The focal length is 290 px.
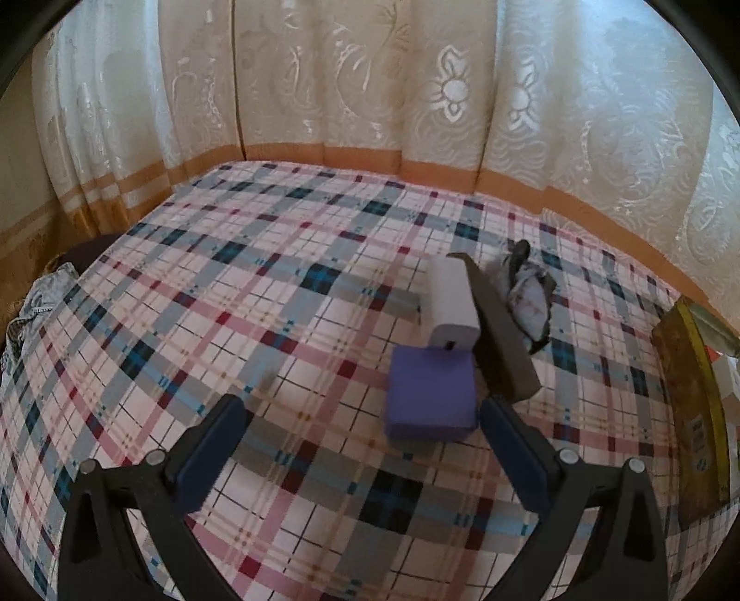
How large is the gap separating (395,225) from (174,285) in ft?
0.600

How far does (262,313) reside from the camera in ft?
0.532

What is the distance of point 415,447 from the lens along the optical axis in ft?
0.378

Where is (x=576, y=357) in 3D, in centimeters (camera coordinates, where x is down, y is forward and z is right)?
(2.7, 14.6, 14.2)

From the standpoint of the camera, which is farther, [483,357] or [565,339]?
[565,339]

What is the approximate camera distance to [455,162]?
10.00 inches

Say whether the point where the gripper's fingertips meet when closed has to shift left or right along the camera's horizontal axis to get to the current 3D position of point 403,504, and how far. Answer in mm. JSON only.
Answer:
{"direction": "right", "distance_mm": 18}

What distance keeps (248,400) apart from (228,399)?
3.6 centimetres

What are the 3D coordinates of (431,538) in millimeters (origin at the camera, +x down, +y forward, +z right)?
(92, 88, 29)

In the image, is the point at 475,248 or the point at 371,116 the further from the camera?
the point at 371,116

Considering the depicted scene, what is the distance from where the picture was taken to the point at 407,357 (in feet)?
0.410

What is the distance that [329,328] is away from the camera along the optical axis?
0.157m

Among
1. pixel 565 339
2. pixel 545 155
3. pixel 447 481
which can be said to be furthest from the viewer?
pixel 545 155

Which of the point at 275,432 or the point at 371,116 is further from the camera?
the point at 371,116

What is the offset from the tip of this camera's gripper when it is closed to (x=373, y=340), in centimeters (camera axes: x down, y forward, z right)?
(-2.2, 2.2, 0.6)

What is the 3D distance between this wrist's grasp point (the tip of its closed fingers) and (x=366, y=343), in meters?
0.029

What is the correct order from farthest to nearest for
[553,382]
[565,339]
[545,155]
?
[545,155] → [565,339] → [553,382]

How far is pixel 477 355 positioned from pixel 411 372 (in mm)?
44

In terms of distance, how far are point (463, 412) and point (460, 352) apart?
0.097 feet

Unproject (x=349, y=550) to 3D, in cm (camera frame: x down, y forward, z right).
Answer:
(9.4, 8.5, -0.5)

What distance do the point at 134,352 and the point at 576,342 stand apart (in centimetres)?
29.5

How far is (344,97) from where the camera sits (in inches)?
9.48

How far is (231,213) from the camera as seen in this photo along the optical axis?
241 mm

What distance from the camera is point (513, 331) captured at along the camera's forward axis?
12.6 cm

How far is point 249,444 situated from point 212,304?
9.6cm

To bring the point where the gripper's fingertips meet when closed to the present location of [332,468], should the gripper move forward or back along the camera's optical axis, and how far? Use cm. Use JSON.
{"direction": "back", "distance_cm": 2.2}

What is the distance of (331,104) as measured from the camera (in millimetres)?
251
